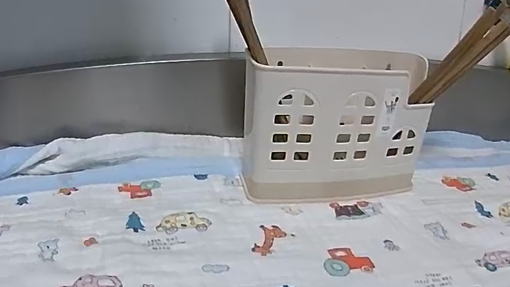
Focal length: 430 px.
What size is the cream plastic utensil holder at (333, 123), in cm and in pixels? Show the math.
True size ≈ 15.6 cm
Edge pixels: (338, 48), (338, 200)
Apparent size = 200 - 48 = 152 px
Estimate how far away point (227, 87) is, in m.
0.476
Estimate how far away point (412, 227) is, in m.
0.393
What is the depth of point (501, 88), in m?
0.531
